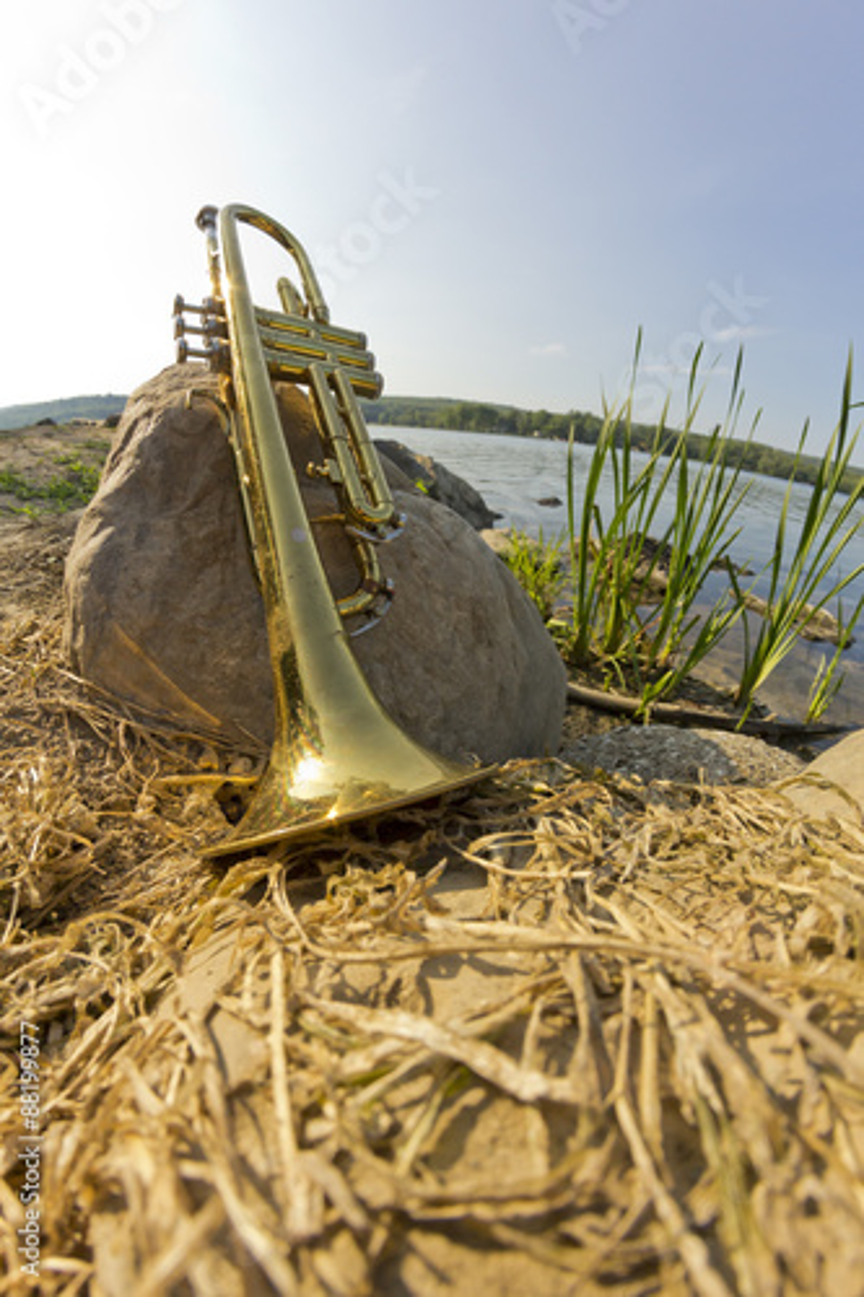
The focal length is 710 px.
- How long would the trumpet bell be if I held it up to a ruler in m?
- 0.127 meters
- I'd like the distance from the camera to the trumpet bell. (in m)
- 0.301 meters
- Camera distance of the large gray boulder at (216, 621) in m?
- 0.437 meters
